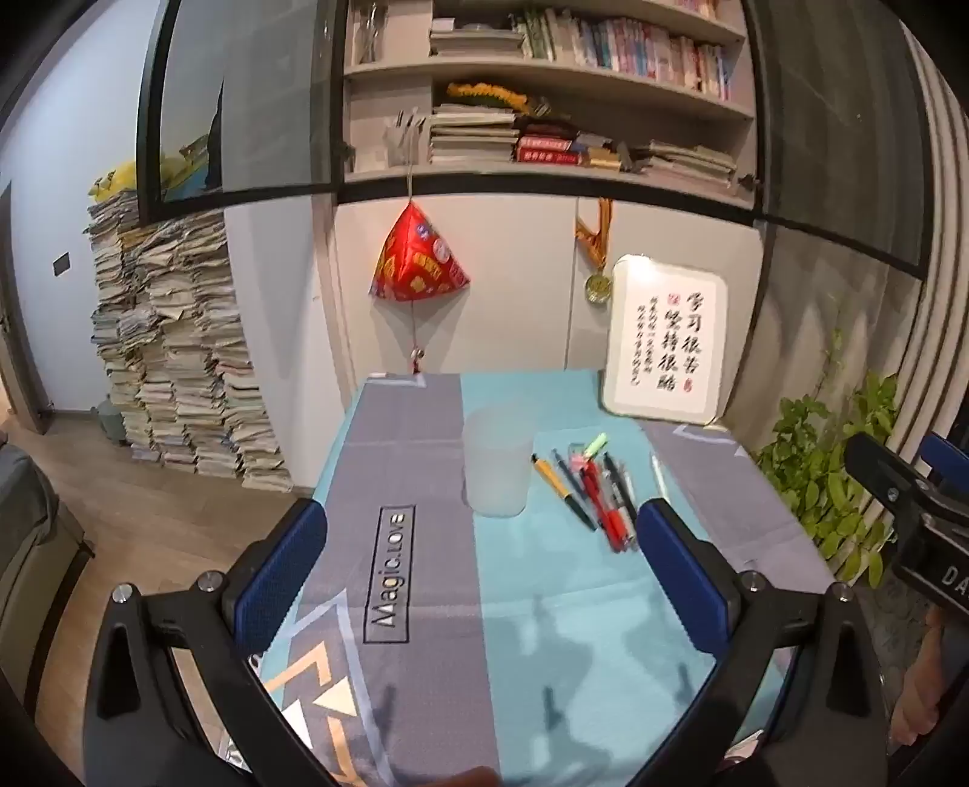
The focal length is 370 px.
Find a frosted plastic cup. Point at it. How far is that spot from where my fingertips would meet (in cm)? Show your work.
Where the fingertips would meet: at (485, 491), depth ≈ 13.1 cm
Frosted plastic cup: at (499, 433), depth ≈ 38.6 cm
Ahead = object depth − fingertip depth = 38.6 − 13.1 = 25.5 cm
Right of the fingertips ≈ 1.4 cm
Down from the fingertips ≈ 0.5 cm
Total distance = √(ahead² + right² + down²) = √(25.5² + 1.4² + 0.5²) = 25.5 cm
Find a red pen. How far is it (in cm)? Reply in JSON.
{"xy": [610, 520], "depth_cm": 35.8}
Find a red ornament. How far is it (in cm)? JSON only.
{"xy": [418, 266], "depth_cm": 62.0}
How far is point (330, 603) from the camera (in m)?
0.275
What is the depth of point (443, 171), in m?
0.669
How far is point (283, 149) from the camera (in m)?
0.533
